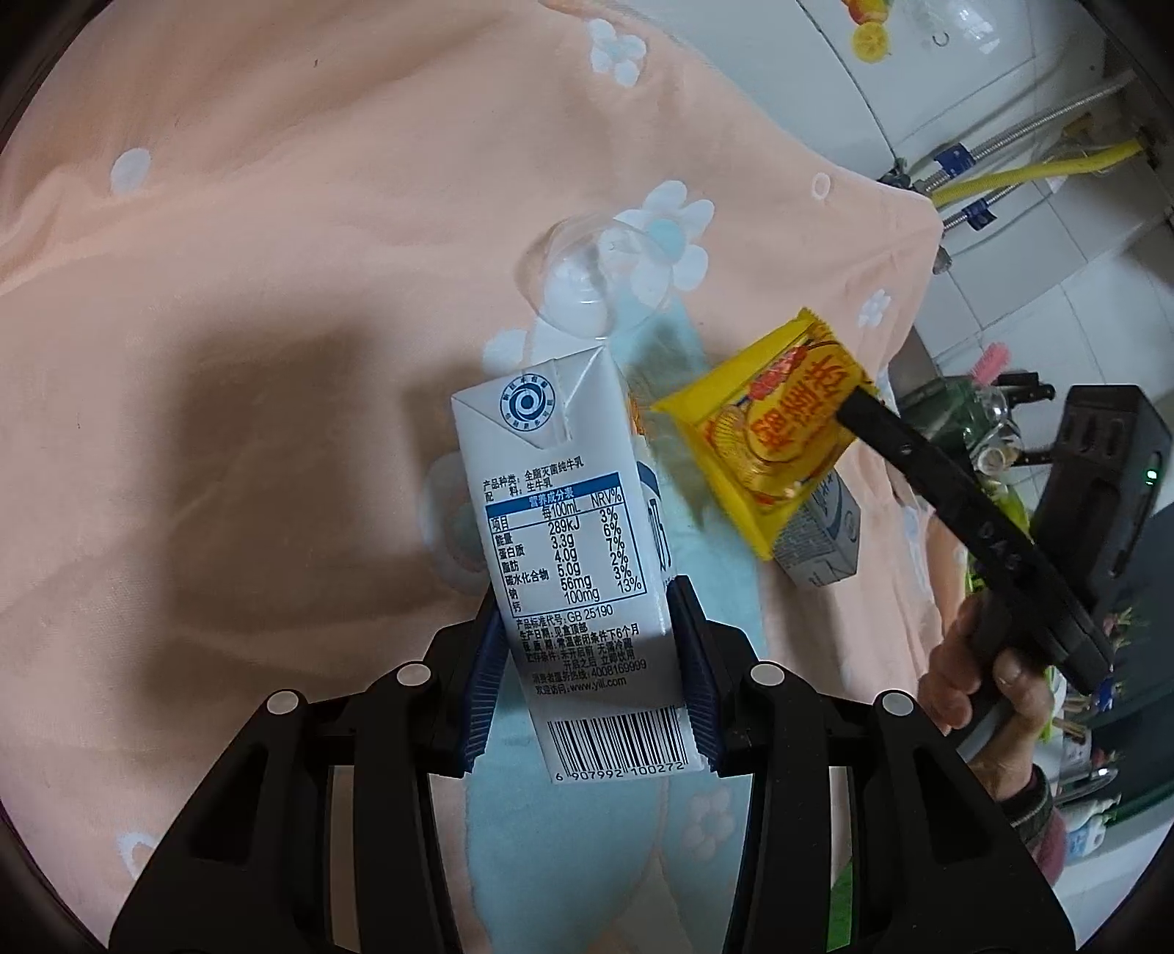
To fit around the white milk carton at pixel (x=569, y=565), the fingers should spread 4 cm.
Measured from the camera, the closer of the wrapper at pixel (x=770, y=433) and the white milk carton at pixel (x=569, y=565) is the white milk carton.
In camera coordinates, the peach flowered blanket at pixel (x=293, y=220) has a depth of 13 cm.
